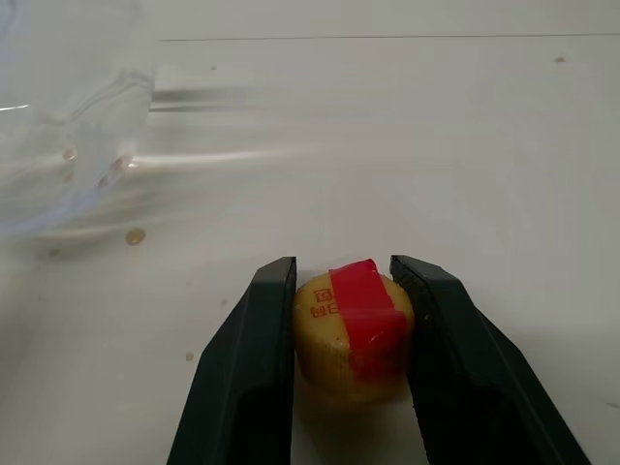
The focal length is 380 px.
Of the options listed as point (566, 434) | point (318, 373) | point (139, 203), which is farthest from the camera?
point (139, 203)

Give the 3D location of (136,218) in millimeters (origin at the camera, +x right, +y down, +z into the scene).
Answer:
(-69, -5, 155)

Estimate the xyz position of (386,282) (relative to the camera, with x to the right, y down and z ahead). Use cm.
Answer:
(1.8, 1.2, 8.4)

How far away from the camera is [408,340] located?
77mm

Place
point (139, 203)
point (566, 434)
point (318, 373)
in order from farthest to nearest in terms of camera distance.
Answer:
point (139, 203) > point (318, 373) > point (566, 434)

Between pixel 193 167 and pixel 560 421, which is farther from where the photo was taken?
pixel 193 167

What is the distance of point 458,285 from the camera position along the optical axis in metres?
0.08

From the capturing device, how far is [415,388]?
80 mm

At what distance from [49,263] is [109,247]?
0.87 inches

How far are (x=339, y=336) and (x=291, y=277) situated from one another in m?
0.02

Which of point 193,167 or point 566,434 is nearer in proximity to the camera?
point 566,434

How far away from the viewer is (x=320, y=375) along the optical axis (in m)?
0.08

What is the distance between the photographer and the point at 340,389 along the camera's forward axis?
0.07 m

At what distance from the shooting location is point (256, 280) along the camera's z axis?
8.1 centimetres

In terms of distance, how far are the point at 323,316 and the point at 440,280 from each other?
25 mm

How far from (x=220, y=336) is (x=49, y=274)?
106mm

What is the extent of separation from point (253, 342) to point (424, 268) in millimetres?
43

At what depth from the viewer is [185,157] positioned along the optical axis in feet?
0.58

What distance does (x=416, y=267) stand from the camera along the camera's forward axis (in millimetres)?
87

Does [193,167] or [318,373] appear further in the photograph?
[193,167]

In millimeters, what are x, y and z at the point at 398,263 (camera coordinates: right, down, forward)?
(24, 8, 96)

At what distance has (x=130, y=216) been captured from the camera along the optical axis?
15.5 centimetres
